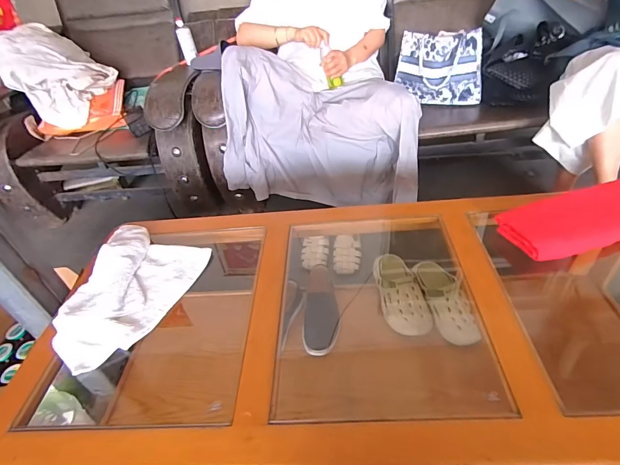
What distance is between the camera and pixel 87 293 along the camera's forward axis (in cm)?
69.8

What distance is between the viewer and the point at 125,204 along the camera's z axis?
1707 mm

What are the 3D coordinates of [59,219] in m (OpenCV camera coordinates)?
(-1.095, -0.059, 1.593)

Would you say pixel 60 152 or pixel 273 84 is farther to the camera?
pixel 60 152

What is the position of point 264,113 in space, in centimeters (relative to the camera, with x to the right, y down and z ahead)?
(-14.8, -39.0, 118.7)

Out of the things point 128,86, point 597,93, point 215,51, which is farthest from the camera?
point 128,86

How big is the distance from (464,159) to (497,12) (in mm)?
536

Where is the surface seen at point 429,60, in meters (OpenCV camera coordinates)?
(0.436, -0.628, 1.310)

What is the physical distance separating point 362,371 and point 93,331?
0.625m

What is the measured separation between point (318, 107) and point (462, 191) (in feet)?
2.352

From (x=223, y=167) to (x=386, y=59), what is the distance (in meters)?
0.895

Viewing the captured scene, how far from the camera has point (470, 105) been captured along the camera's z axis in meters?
1.401

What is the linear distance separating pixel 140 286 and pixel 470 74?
1.323 m

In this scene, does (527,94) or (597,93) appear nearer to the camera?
(597,93)

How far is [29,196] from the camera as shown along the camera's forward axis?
1.445 m

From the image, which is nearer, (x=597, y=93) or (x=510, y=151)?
(x=597, y=93)

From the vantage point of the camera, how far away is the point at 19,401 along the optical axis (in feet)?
1.937

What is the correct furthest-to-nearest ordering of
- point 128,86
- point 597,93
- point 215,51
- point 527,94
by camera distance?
point 128,86 > point 215,51 > point 527,94 > point 597,93

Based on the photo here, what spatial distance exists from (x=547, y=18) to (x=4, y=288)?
1.744m

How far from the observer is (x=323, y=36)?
1.188 m

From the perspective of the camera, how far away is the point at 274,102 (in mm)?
1174

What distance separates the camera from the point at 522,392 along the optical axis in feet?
1.649

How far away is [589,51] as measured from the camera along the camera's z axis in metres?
1.087
